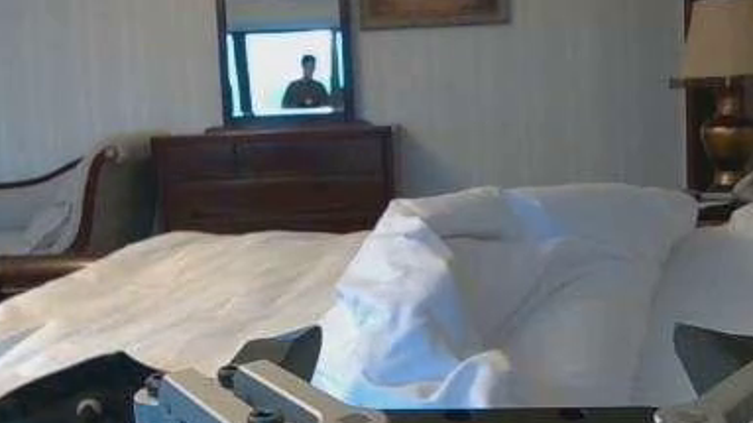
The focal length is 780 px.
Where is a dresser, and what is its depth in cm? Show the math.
Pixel: (321, 178)
Edge pixels: (160, 188), (392, 174)
Apparent size = sqrt((392 - 160)**2 + (188 - 174)**2) = 232 px
True size ~ 110.8 cm
Depth = focal length * true size / apparent size = 780 * 110.8 / 232 = 372.5 cm
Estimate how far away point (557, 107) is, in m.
4.16
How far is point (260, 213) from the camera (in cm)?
370.1
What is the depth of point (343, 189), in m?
3.69
